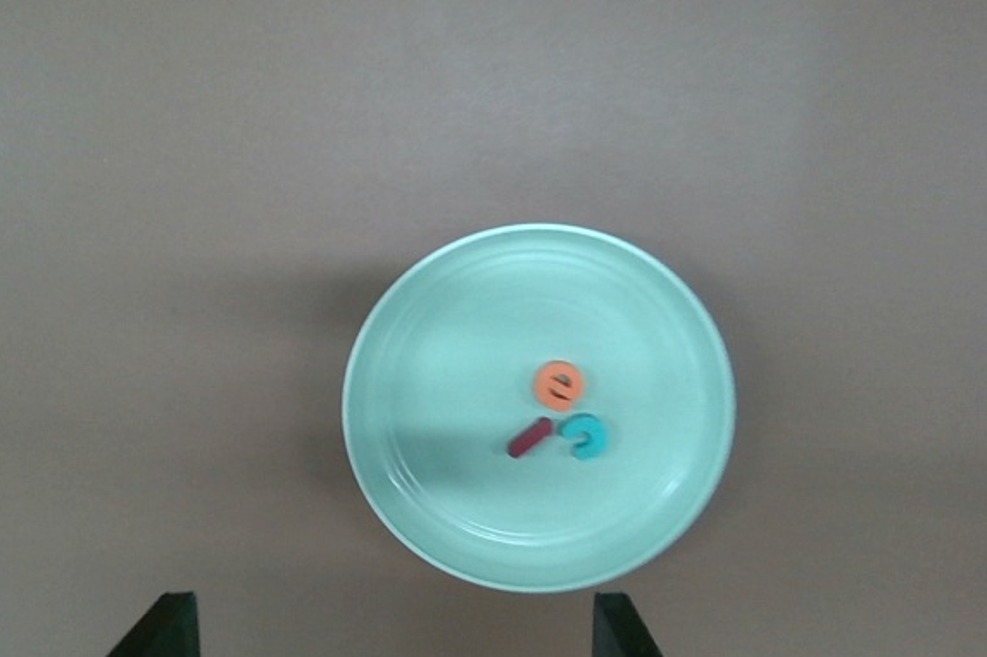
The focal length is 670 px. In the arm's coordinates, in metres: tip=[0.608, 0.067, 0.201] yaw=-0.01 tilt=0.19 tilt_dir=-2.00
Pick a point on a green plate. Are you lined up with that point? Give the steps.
Green plate: pixel (452, 381)
Spot straight below the gripper: (448, 374)
Error right in the picture ≈ 0.002 m
Error up in the picture ≈ -0.005 m
Picture right, in the arm's axes = (cos(yaw), sin(yaw)) = (cos(-0.01), sin(-0.01)) = (1.000, -0.010)
Picture up, in the arm's axes = (-sin(yaw), cos(yaw)) = (0.010, 1.000)
Move = error right * picture right + error up * picture up = 0.002 * (1.000, -0.010) + (-0.005) * (0.010, 1.000) = (0.002, -0.005) m
Target = tip + move = (0.608, 0.067) + (0.002, -0.005) = (0.610, 0.062) m
Distance to move = sqrt(0.002^2 + (-0.005)^2) = 0.005 m
Lined up (within 0.02 m)? 0.005 < 0.02, so yes
